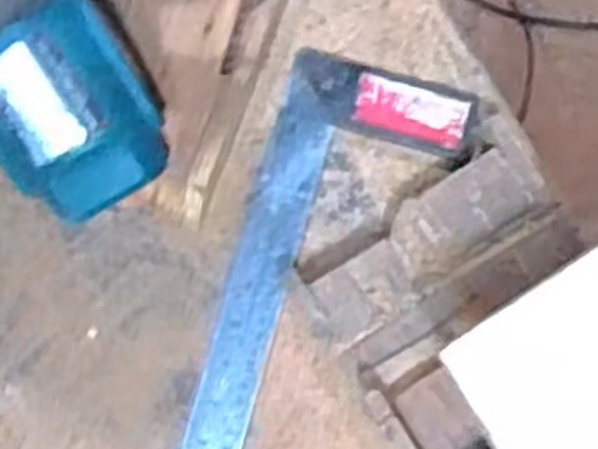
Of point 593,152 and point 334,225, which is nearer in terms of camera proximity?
point 334,225

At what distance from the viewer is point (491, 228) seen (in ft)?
2.041

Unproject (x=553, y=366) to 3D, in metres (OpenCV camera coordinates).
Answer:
(0.129, 0.072, 0.511)

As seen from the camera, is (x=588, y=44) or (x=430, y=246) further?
(x=588, y=44)

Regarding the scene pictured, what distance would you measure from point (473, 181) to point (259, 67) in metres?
0.156

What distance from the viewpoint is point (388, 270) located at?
0.623 m

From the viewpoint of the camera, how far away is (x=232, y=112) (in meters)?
0.658

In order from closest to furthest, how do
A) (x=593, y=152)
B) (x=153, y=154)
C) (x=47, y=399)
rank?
1. (x=153, y=154)
2. (x=47, y=399)
3. (x=593, y=152)

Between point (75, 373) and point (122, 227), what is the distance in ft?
0.319

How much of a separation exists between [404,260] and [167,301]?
0.156 metres

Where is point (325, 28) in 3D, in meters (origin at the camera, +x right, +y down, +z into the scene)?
(0.018, -0.129, 0.689)

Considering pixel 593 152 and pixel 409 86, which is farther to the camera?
pixel 593 152

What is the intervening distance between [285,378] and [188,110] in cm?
17.8

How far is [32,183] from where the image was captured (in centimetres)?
59.8

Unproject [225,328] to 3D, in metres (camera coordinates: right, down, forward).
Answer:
(-0.046, 0.066, 0.665)

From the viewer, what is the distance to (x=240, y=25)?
0.667 meters

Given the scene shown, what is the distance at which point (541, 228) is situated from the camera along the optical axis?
623mm

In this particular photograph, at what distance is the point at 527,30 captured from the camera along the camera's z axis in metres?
1.331

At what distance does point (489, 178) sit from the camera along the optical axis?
0.625 meters

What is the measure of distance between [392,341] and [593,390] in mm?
136

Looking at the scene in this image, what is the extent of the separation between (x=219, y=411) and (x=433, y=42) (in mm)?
276

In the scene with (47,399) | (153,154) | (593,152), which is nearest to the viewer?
(153,154)

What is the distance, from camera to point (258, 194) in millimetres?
672
